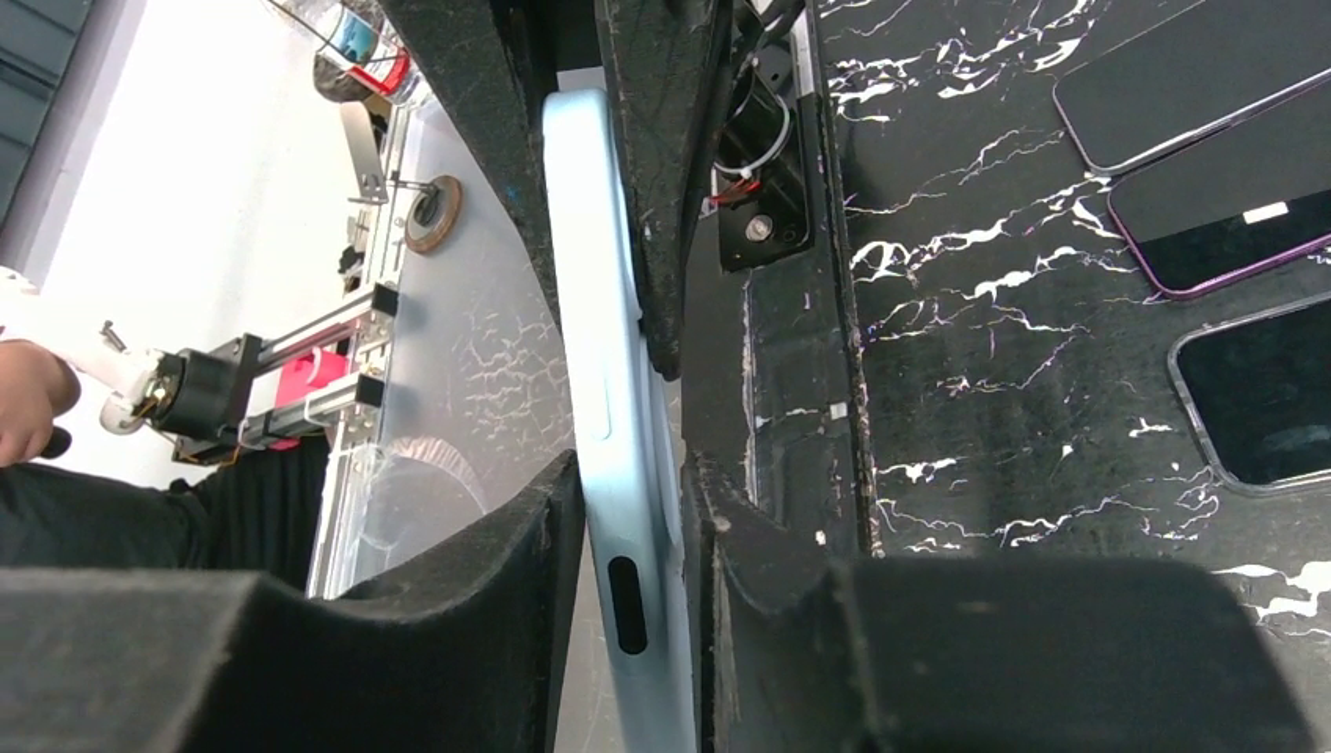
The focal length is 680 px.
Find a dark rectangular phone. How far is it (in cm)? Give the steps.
Location: (1250, 367)
Edges: (1246, 317), (1293, 486)
Size in the image = sqrt((1293 - 1246)^2 + (486 - 317)^2) = 175 px
Real size: about 7.5 cm
Distance from the camera = focal length * real size / size in the image = 680 * 7.5 / 175 = 29.1 cm
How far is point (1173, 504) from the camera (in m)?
0.30
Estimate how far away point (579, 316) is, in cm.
12.2
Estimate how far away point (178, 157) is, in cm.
194.8
